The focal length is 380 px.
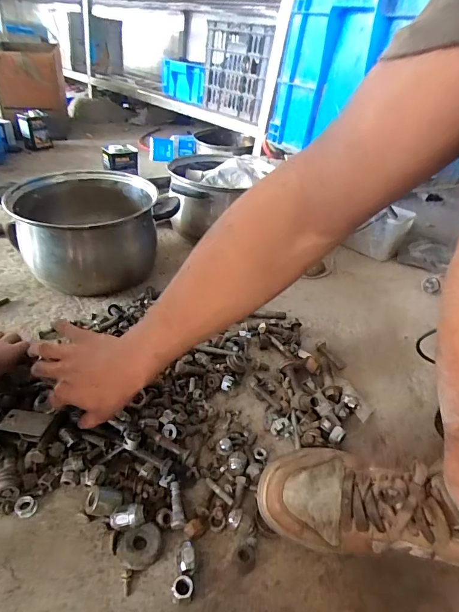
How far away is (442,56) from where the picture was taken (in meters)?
0.16

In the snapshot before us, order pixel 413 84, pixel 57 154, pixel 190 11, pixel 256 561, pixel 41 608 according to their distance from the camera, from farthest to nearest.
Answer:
pixel 190 11, pixel 57 154, pixel 256 561, pixel 41 608, pixel 413 84

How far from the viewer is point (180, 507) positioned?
0.39 m

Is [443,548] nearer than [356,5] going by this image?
Yes

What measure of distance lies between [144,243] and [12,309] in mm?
266

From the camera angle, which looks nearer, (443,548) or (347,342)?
(443,548)

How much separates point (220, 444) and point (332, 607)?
19.2 centimetres

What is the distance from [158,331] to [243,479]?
8.38 inches

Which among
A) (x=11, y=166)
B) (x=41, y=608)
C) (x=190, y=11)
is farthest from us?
(x=190, y=11)

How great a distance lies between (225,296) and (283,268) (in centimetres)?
5.1

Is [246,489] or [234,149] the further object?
[234,149]

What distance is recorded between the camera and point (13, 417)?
0.43 meters

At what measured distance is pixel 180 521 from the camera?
0.38 meters

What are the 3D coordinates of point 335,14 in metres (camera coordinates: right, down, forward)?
(0.197, -0.544, 0.753)

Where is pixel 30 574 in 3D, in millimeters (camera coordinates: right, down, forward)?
(-187, 253, 332)

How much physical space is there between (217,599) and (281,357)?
359 millimetres

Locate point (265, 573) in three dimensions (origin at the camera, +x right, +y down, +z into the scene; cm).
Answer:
(3.6, 27.0, 36.7)

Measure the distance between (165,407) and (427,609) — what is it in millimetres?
345

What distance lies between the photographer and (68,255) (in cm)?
64.8

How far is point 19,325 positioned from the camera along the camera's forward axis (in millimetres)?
628

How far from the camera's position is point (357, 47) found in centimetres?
76.5

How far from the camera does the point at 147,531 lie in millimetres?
369

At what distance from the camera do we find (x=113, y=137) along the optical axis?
1.83m
